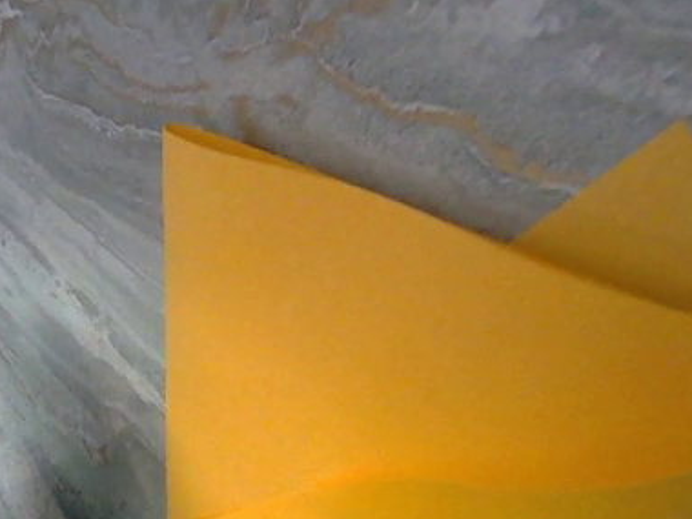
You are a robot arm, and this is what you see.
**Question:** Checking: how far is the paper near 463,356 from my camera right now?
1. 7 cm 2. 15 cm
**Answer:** 1.

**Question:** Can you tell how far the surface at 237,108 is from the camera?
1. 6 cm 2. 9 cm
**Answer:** 2.

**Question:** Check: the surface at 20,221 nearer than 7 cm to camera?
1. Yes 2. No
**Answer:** 2.

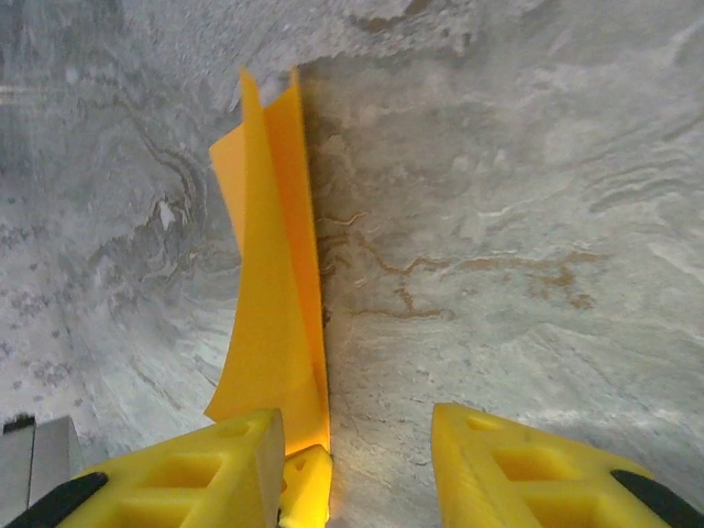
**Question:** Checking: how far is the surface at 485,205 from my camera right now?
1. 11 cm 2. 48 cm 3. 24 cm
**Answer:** 1.

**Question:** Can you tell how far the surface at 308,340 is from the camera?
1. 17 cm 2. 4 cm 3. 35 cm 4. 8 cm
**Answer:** 1.

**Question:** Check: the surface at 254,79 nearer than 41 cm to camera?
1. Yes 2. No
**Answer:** 1.

